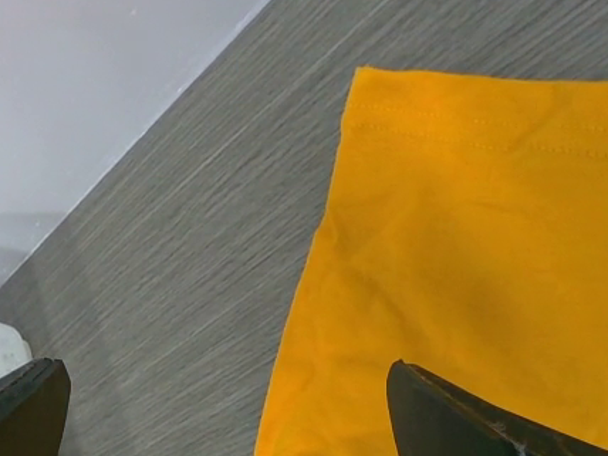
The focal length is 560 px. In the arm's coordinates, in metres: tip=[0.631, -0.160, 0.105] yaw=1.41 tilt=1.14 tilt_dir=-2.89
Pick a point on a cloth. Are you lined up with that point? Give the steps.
Cloth: at (502, 246)
Where the gripper would land if lowered vertically: (367, 370)
Offset right in the picture ~ 0.051 m
Offset up in the picture ~ 0.040 m
Picture right, in the arm's axes = (cos(yaw), sin(yaw)) = (cos(1.41), sin(1.41)) = (0.160, 0.987)
Picture up, in the arm's axes = (-sin(yaw), cos(yaw)) = (-0.987, 0.160)
Move = offset right * picture right + offset up * picture up = 0.051 * (0.160, 0.987) + 0.040 * (-0.987, 0.160) = (-0.031, 0.057) m
Target = tip + move = (0.631, -0.160) + (-0.031, 0.057) = (0.600, -0.103) m
Distance to move = sqrt((-0.031)**2 + 0.057**2) = 0.065 m
Lined up (within 0.02 m)? 0.065 >= 0.02, so no
